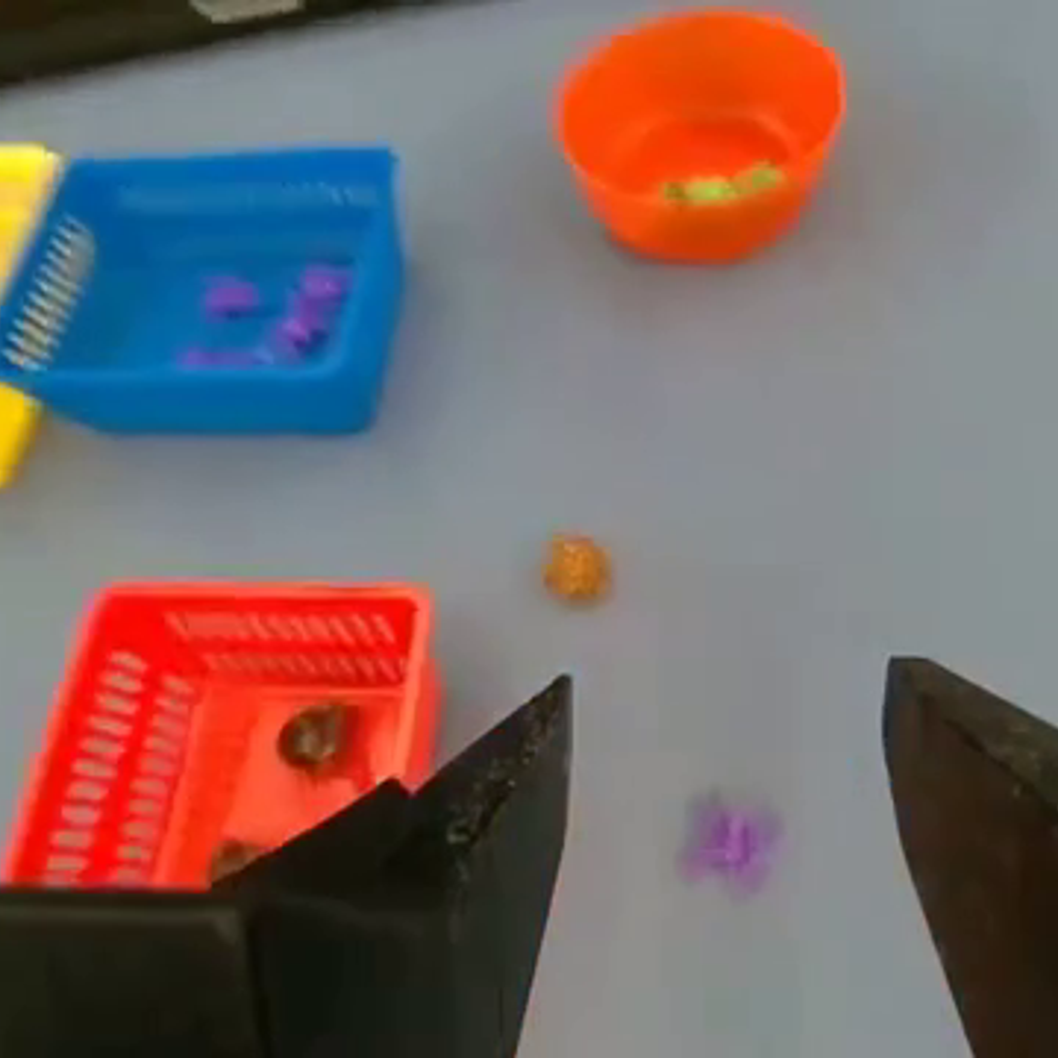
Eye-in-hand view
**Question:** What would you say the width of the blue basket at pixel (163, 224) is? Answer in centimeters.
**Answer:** 15.4cm

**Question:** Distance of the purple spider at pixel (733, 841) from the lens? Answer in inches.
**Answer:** 11.7in

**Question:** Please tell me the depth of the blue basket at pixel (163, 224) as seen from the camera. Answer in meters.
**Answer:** 0.421m

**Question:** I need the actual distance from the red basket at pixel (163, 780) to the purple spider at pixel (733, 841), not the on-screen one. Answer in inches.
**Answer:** 7.6in

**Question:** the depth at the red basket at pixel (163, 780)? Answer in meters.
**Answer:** 0.321m

